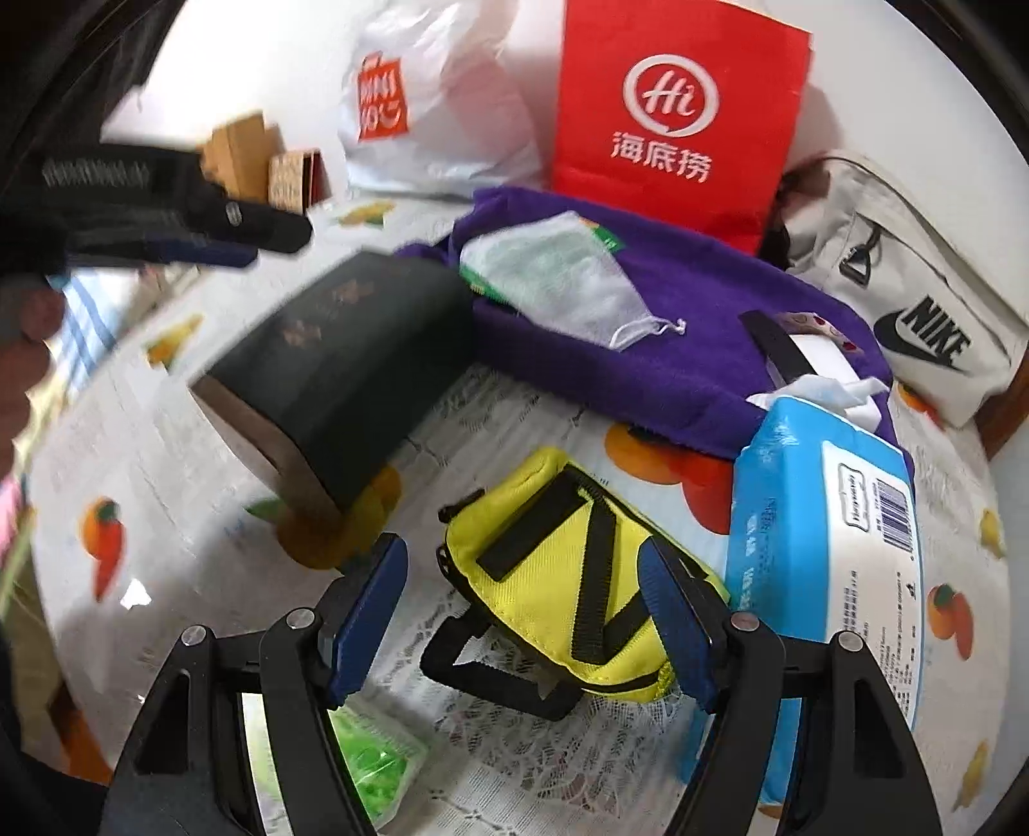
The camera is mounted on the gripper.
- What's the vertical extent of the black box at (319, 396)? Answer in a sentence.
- I'd say 61 mm.
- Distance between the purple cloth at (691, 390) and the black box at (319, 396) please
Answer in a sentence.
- My estimate is 154 mm.
